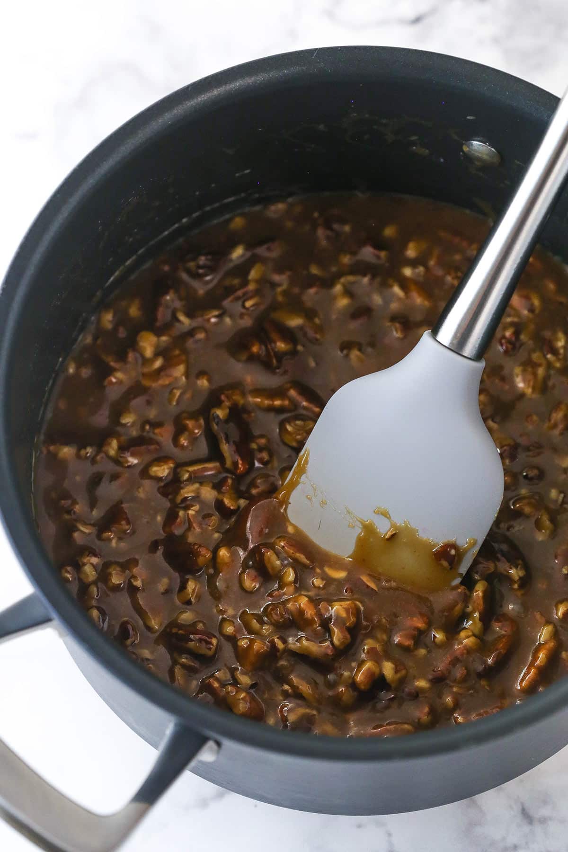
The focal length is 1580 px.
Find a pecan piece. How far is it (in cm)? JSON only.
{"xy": [232, 437], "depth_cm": 48.9}
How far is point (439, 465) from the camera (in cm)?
46.1
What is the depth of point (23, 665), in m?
0.51
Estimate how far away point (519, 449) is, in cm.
49.1
